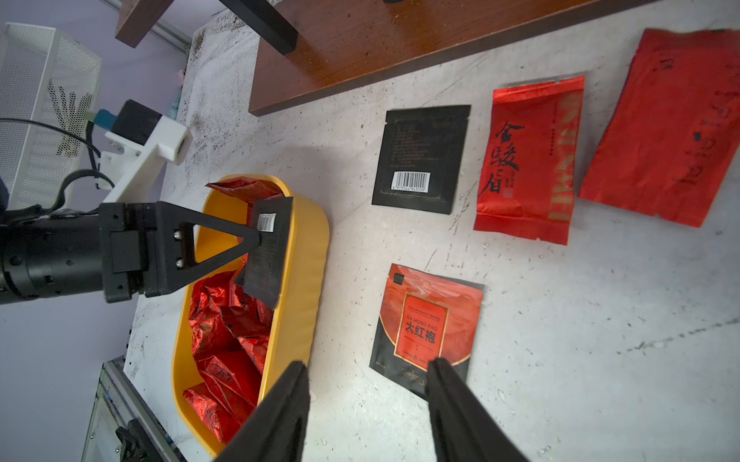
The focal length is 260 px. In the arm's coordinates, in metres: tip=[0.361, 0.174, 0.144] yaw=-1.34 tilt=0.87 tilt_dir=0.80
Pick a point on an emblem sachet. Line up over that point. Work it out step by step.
Emblem sachet: pixel (428, 324)
Going straight down, the gripper lands at: (455, 332)
Error right in the picture: about -0.019 m
Error up in the picture: about 0.005 m
Picture right, in the arm's axes = (cos(yaw), sin(yaw)) = (cos(-1.34), sin(-1.34)) = (0.229, -0.973)
Picture up, in the arm's axes = (-sin(yaw), cos(yaw)) = (0.973, 0.229)
Move = error right * picture right + error up * picture up = -0.019 * (0.229, -0.973) + 0.005 * (0.973, 0.229) = (0.001, 0.020) m
New position = tip + move = (0.361, 0.174) + (0.001, 0.020) = (0.362, 0.194) m
Length of the move = sqrt(0.001^2 + 0.020^2) = 0.02002 m
Lined up to begin with (within 0.02 m)? 0.02002 >= 0.02, so no
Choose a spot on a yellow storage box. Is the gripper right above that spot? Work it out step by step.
Yellow storage box: pixel (305, 280)
Going straight down, the gripper lands at: (455, 332)
Error right in the picture: about -0.124 m
Error up in the picture: about 0.037 m
Picture right, in the arm's axes = (cos(yaw), sin(yaw)) = (cos(-1.34), sin(-1.34)) = (0.229, -0.973)
Picture up, in the arm's axes = (-sin(yaw), cos(yaw)) = (0.973, 0.229)
Move = error right * picture right + error up * picture up = -0.124 * (0.229, -0.973) + 0.037 * (0.973, 0.229) = (0.008, 0.129) m
New position = tip + move = (0.361, 0.174) + (0.008, 0.129) = (0.369, 0.303) m
Length of the move = sqrt(0.008^2 + 0.129^2) = 0.129 m
Lined up (within 0.02 m)? 0.129 >= 0.02, so no
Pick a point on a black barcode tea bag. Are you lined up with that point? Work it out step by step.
Black barcode tea bag: pixel (268, 247)
Going straight down, the gripper lands at: (455, 332)
Error right in the picture: about -0.143 m
Error up in the picture: about 0.063 m
Picture right, in the arm's axes = (cos(yaw), sin(yaw)) = (cos(-1.34), sin(-1.34)) = (0.229, -0.973)
Picture up, in the arm's axes = (-sin(yaw), cos(yaw)) = (0.973, 0.229)
Move = error right * picture right + error up * picture up = -0.143 * (0.229, -0.973) + 0.063 * (0.973, 0.229) = (0.029, 0.154) m
New position = tip + move = (0.361, 0.174) + (0.029, 0.154) = (0.390, 0.328) m
Length of the move = sqrt(0.029^2 + 0.154^2) = 0.157 m
Lined up (within 0.02 m)? 0.157 >= 0.02, so no
